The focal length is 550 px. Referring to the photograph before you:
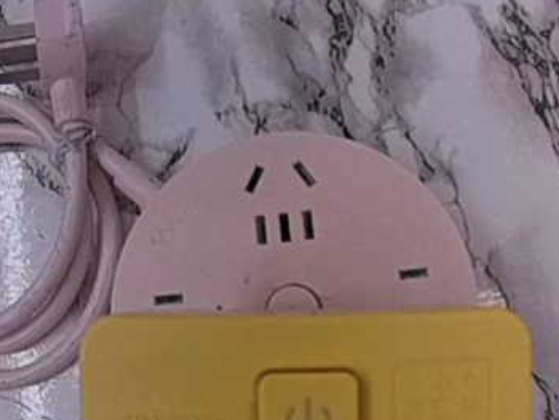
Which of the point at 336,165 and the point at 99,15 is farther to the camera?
the point at 99,15

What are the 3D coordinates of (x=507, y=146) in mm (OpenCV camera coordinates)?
(79, -22, 180)

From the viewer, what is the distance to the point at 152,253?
0.147 m

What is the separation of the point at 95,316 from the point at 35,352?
0.084 feet

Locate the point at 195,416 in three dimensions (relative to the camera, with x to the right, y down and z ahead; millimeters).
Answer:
(-10, 25, 64)

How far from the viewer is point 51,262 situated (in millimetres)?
164

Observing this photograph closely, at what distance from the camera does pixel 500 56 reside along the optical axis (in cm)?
18.8

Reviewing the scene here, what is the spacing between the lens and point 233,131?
0.185m

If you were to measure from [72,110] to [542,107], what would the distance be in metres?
0.162

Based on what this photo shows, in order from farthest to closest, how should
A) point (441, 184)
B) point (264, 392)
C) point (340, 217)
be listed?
point (441, 184), point (340, 217), point (264, 392)

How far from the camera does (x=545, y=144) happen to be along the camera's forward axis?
0.591 feet

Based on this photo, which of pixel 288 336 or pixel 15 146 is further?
pixel 15 146

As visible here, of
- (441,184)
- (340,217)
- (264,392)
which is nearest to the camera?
(264,392)

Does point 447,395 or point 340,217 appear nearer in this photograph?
point 447,395

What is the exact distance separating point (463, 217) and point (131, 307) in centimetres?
10.8

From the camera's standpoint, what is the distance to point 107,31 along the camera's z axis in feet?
0.644

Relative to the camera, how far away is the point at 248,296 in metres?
0.143

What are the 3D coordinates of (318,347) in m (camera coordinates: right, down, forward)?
(0.005, 0.017, 0.066)

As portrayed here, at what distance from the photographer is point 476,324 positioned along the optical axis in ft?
0.215

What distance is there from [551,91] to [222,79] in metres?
0.121

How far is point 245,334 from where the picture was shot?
0.217ft

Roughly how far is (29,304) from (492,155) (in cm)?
16.2

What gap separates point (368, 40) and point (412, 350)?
149mm
